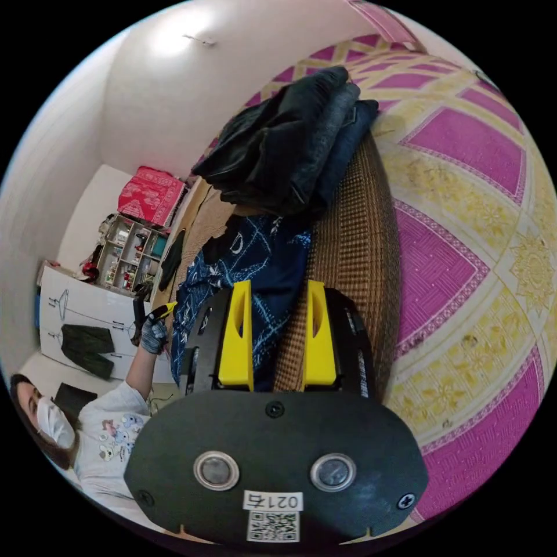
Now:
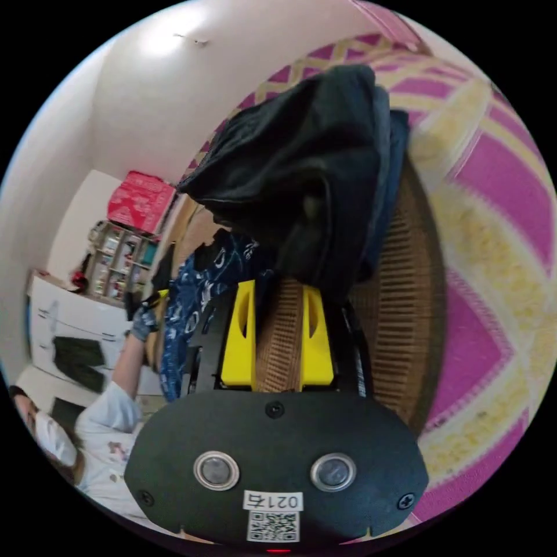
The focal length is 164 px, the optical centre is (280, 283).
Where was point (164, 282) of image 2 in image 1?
[174, 264]
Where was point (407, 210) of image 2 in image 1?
[351, 180]
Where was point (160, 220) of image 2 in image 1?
[170, 214]
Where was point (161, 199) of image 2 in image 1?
[171, 194]
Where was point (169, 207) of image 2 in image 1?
[179, 201]
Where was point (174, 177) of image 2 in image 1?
[184, 172]
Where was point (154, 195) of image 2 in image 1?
[164, 189]
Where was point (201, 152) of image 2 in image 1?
[210, 148]
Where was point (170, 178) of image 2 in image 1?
[179, 174]
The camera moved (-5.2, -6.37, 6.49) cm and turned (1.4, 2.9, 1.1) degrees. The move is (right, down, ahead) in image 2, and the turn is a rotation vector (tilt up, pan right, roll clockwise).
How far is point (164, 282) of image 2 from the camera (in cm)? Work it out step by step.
Match in image 1: (174, 264)
Lens distortion: too large to triangulate
Depth: about 68.7 cm
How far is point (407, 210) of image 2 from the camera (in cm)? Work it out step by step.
Match in image 1: (351, 180)
Lens distortion: too large to triangulate
Depth: about 13.9 cm
